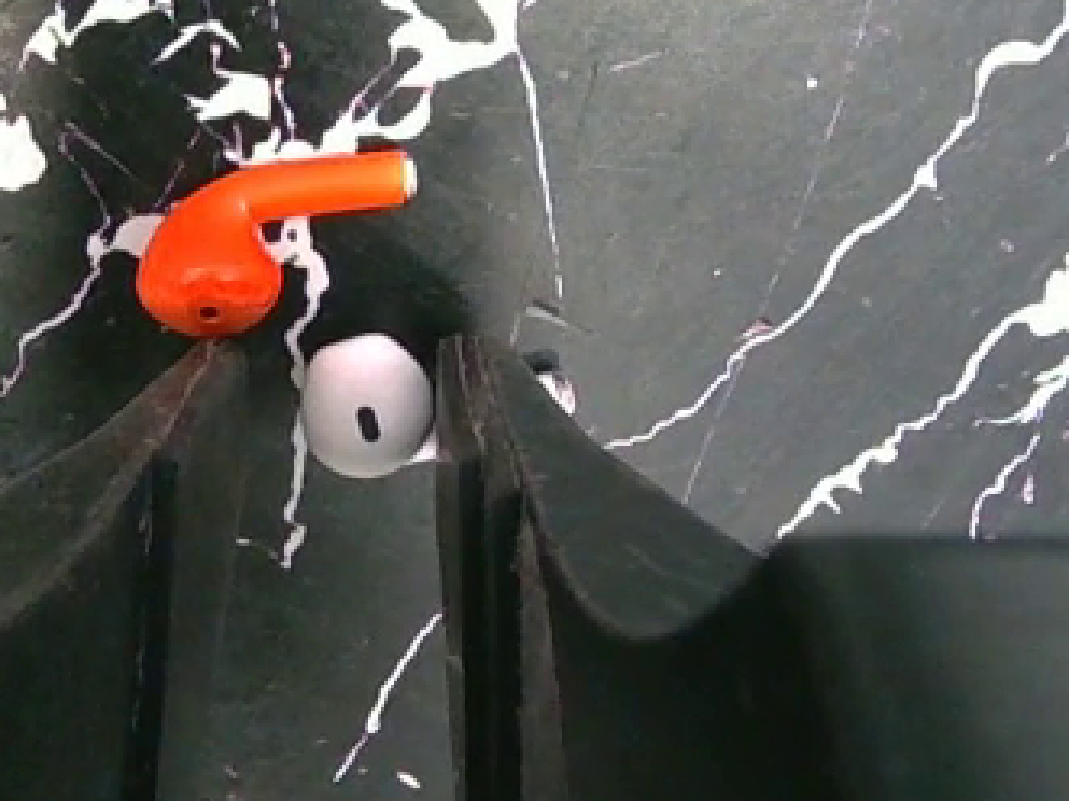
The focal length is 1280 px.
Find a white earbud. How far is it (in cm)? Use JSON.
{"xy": [366, 405], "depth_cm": 14.7}
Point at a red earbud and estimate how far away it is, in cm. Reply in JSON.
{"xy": [208, 282], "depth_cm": 13.9}
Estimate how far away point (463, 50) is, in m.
0.141
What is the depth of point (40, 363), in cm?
14.9
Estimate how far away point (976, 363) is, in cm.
16.7
